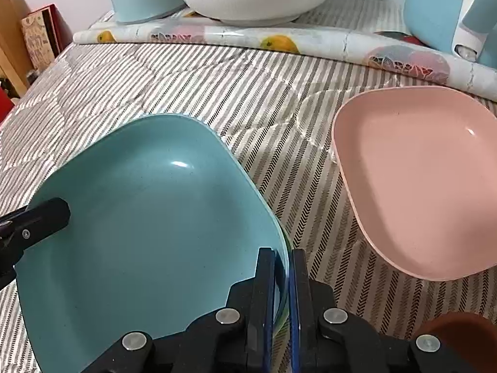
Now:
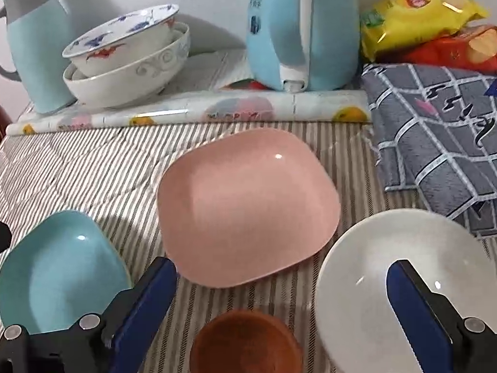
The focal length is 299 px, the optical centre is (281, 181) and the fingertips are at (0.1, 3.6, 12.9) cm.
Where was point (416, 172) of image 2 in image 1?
out of view
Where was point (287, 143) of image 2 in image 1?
[480, 114]
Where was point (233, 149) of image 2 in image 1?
[421, 103]
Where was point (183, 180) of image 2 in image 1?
[360, 125]
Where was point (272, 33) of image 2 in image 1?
out of view
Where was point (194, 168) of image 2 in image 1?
[371, 114]
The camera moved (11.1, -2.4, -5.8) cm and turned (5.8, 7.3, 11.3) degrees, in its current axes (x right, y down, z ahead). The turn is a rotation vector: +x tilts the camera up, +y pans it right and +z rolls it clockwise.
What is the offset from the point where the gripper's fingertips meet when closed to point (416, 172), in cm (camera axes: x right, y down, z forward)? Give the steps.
Match in image 1: out of view, so can't triangulate
Depth ~ 22.0 cm
Right of the camera ~ 10.7 cm
Down from the camera ~ -0.7 cm
Offset = (right, down, depth) - fingertips = (10.7, -0.7, 22.0) - (0.1, 3.6, 12.9) = (10.6, -4.3, 9.1) cm
Between the fingers? no
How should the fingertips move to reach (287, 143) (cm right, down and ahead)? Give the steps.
Match in image 1: (480, 114)
Lens distortion: too large to triangulate
Depth ~ 27.8 cm
Right of the camera = (x - centre x) * depth / focal length = (287 - 281) * 27.8 / 299 = 0.6 cm
Down from the camera = (y - centre y) * depth / focal length = (143 - 181) * 27.8 / 299 = -3.5 cm
Offset = (right, down, depth) - fingertips = (0.6, -3.5, 27.8) - (0.1, 3.6, 12.9) = (0.5, -7.1, 14.9) cm
Between the fingers? no
